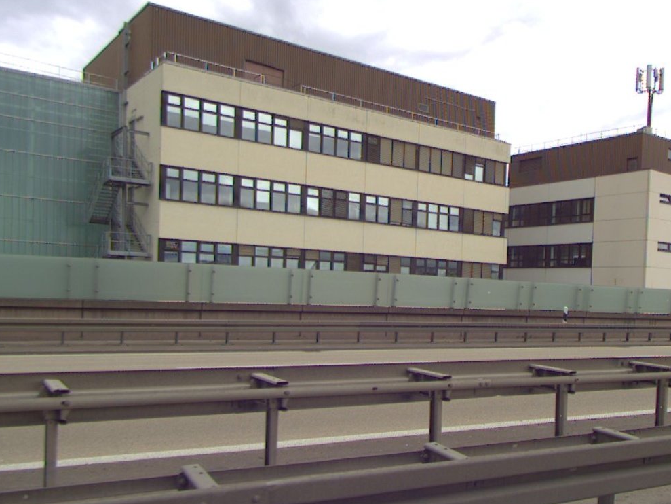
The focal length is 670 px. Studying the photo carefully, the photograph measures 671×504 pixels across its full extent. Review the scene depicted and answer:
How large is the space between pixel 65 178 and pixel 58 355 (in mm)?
35122

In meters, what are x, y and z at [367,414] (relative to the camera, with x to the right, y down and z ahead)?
(0.36, 1.70, 7.19)

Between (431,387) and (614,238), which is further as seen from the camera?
(614,238)

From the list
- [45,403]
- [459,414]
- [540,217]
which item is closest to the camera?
[45,403]

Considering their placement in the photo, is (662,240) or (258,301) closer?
(258,301)

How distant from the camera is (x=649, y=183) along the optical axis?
2238 inches

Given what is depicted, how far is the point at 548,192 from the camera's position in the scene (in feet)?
214

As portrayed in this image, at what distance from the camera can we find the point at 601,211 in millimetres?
60014

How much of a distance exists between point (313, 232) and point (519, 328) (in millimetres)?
24833

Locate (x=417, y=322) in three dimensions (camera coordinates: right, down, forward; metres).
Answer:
(2.55, 2.10, 20.40)

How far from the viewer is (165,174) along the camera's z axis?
46.3m

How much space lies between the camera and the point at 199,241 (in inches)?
1684

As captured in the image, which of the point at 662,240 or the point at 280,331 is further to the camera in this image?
the point at 662,240

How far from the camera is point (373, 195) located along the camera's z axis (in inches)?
1982

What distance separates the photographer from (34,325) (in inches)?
618

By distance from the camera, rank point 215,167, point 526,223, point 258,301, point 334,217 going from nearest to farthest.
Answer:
point 258,301 → point 215,167 → point 334,217 → point 526,223

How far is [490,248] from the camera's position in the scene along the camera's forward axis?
5685 centimetres

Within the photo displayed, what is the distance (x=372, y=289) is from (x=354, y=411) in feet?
45.8

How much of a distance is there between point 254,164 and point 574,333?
84.5 ft

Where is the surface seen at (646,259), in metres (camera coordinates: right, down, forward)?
(27.21, 0.55, 56.68)

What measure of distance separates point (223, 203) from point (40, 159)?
12.4 metres

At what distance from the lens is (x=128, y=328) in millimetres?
17857

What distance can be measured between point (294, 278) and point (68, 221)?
102 ft
